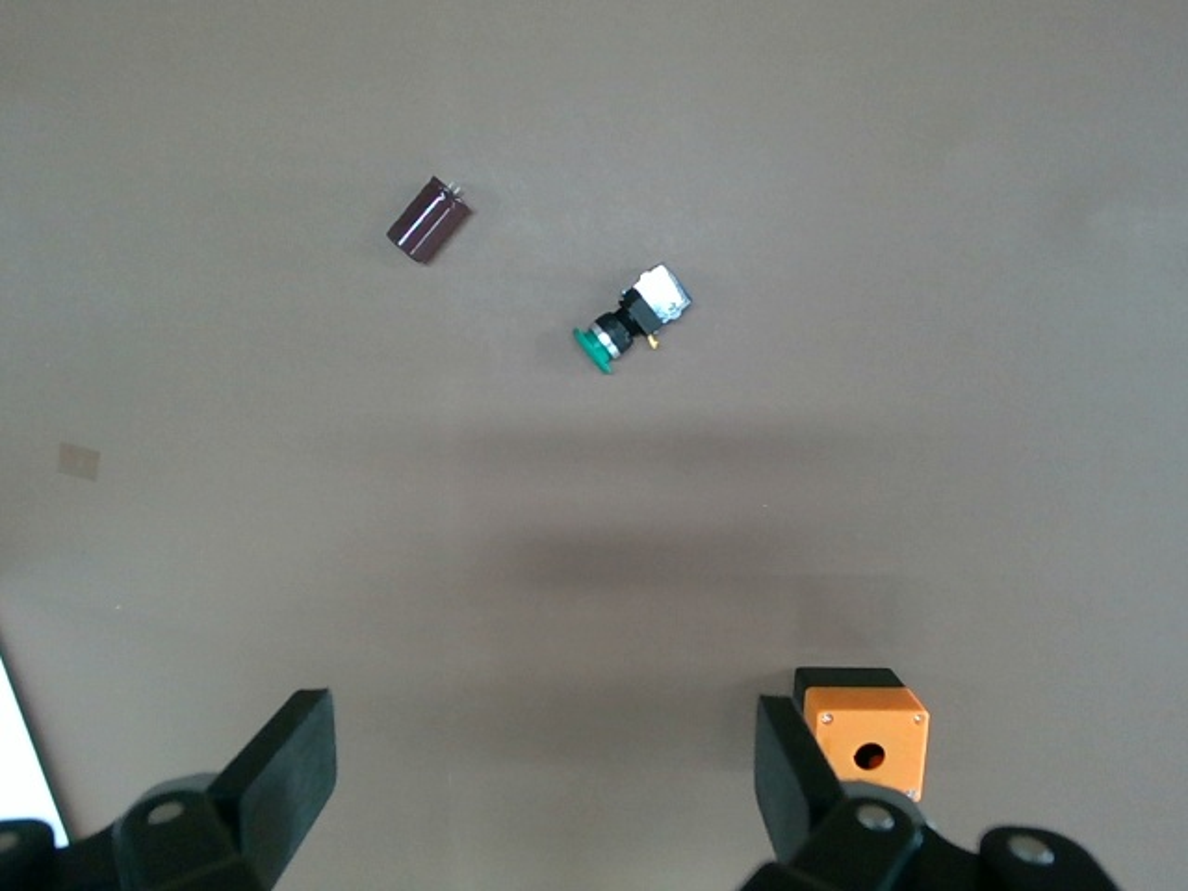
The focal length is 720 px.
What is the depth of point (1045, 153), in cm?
48.0
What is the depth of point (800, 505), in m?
0.528
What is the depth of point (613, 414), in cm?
51.7
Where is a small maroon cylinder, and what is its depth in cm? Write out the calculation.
Position in the image: (435, 214)
Edges: (403, 252), (456, 189)
Span in the image = sqrt((456 - 403)^2 + (252 - 189)^2) = 82 px
Real span ≈ 5.4 cm
Depth = focal length * real span / span in the image = 720 * 5.4 / 82 = 47.4 cm
